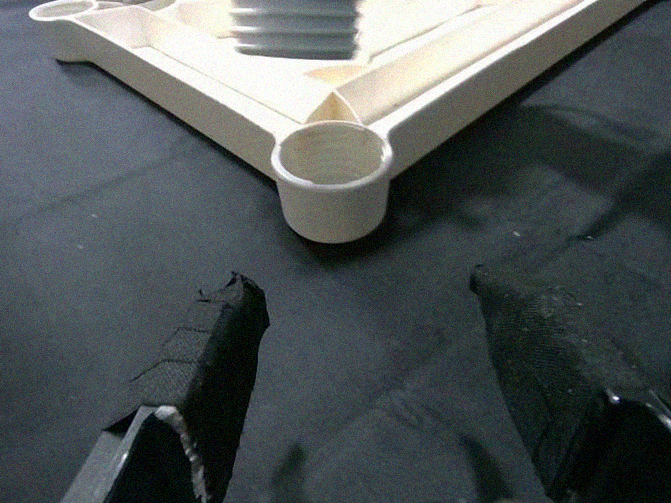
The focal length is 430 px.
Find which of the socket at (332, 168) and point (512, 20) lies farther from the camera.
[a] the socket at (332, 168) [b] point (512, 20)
[b]
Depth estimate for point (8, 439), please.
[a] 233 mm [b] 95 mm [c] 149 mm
[c]
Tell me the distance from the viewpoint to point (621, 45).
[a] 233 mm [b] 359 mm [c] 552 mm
[b]
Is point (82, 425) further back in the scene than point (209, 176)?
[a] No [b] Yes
[a]
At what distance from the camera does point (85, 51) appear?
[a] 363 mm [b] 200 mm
[a]
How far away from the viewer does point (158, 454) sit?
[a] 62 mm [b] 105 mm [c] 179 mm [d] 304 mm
[a]
